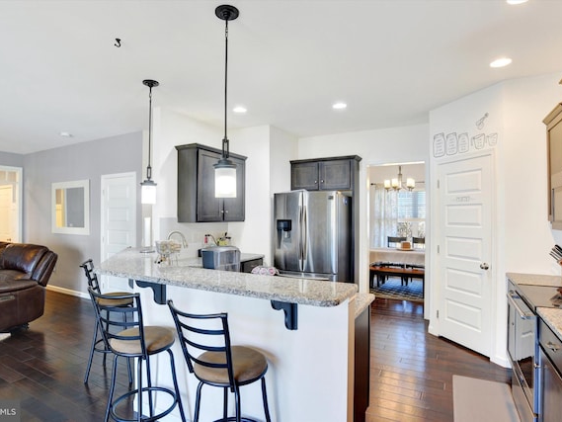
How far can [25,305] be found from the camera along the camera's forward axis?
159 inches

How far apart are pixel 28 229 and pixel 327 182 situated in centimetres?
613

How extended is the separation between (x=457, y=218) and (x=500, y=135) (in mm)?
985

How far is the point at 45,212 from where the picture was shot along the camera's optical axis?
20.9ft

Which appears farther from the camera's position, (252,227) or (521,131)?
(252,227)

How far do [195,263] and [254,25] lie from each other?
8.90ft

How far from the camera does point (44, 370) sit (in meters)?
3.06

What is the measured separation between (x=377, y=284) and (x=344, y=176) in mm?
2857

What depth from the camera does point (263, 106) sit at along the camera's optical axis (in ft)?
13.5

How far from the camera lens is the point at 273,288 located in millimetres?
1712

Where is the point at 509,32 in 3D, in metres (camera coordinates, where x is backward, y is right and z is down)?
(-2.54, 1.69, -1.33)

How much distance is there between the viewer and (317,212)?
4740mm

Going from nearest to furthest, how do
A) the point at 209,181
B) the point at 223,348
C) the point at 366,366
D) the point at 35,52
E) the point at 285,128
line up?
the point at 223,348 < the point at 366,366 < the point at 35,52 < the point at 209,181 < the point at 285,128

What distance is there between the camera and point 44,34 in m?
2.41

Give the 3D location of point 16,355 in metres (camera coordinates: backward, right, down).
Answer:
(-3.37, -2.76, 1.50)

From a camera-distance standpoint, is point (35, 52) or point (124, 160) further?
point (124, 160)

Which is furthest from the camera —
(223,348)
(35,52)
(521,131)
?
(521,131)

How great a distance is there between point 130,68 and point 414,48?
2.48 meters

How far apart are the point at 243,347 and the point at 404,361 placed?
86.7 inches

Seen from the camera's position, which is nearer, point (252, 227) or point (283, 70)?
point (283, 70)

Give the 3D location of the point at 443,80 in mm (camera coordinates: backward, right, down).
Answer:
(-3413, 1630, -1308)

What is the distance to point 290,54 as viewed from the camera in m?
2.83

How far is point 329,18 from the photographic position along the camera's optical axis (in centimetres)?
231
